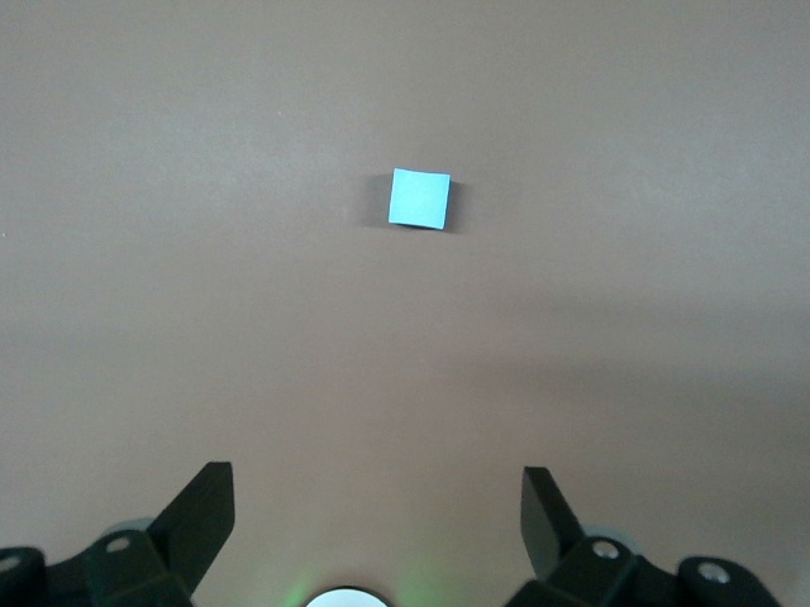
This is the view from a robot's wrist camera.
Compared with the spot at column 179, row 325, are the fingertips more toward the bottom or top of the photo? bottom
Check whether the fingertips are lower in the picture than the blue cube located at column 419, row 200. yes
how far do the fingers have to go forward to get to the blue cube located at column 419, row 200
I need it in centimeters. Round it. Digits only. 39
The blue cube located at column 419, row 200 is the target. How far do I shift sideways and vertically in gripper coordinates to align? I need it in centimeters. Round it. 2 to the right, then 15 up
